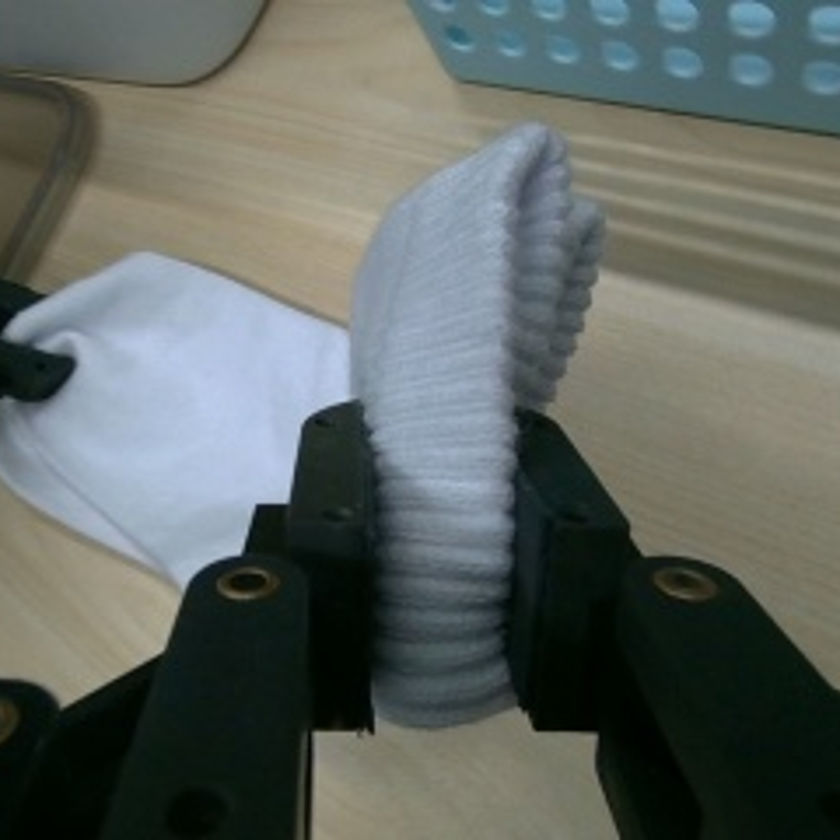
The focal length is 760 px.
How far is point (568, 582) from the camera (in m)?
0.07
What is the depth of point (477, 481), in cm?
8.4
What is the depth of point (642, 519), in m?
0.17
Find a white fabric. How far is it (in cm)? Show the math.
Position in the image: (145, 456)
Edge pixels: (90, 532), (222, 277)
Size in pixels = √((222 - 90)² + (532 - 277)²) = 287 px
True size ≈ 8.9 cm
Distance = focal length · true size / size in pixels = 760 · 8.9 / 287 = 23.6 cm
